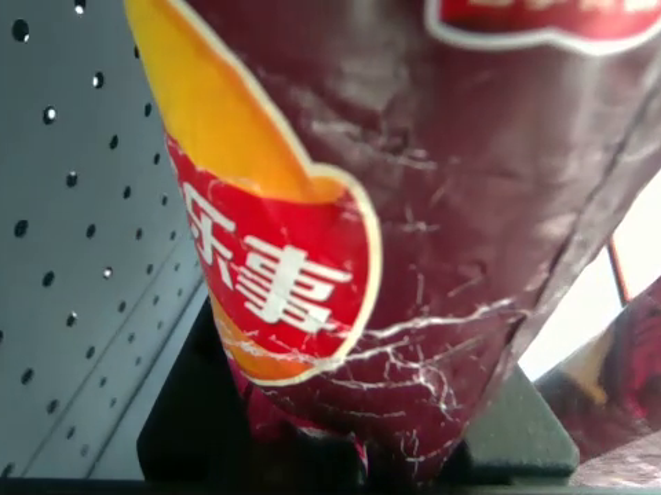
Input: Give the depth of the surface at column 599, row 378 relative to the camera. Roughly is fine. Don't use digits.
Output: one hundred seventy-seven millimetres
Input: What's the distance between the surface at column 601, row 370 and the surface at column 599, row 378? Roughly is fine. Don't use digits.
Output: three millimetres
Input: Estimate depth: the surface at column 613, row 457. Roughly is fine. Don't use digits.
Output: one hundred seventy-two millimetres
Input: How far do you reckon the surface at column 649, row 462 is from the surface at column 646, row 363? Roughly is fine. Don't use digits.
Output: thirty-seven millimetres
